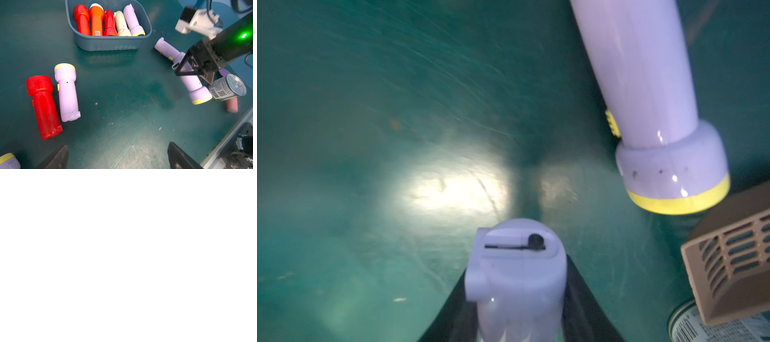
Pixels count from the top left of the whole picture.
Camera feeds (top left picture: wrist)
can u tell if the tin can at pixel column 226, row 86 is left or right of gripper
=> Right
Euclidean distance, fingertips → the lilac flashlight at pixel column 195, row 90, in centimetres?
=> 27.6 centimetres
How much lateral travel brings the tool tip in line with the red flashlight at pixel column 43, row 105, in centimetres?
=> 14.3 centimetres left
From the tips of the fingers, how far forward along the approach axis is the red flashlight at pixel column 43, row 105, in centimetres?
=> 9.1 centimetres
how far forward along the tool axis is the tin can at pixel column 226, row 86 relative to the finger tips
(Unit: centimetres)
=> 21.0 centimetres
